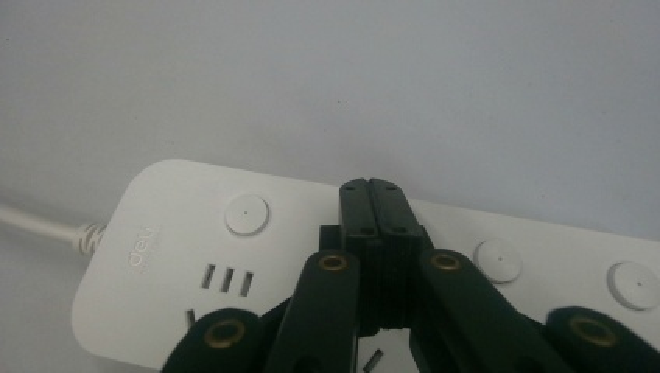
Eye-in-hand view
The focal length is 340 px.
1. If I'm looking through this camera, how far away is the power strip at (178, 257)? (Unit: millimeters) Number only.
109
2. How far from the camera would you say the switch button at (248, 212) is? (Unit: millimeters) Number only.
114
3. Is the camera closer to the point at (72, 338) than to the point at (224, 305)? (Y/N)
N
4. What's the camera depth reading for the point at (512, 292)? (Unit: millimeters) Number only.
103
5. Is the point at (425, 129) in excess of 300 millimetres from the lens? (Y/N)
N
